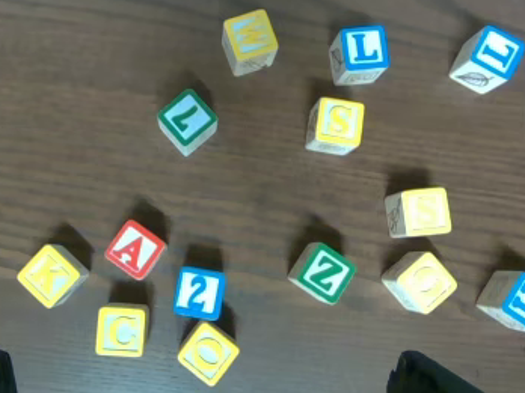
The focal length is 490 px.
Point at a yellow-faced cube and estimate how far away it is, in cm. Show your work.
Location: (210, 350)
Edges: (192, 373), (224, 333)
Apparent span = sqrt((224 - 192)**2 + (373 - 333)**2) = 51 px
Physical span ~ 3.2 cm
Distance = focal length * physical span / apparent span = 490 * 3.2 / 51 = 30.7 cm
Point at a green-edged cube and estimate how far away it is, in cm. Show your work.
Location: (186, 118)
Edges: (171, 102), (204, 141)
Apparent span = sqrt((204 - 171)**2 + (141 - 102)**2) = 51 px
Physical span ~ 3.4 cm
Distance = focal length * physical span / apparent span = 490 * 3.4 / 51 = 32.7 cm
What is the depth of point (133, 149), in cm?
35.3
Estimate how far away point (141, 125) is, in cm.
35.5
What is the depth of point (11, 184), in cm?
35.0
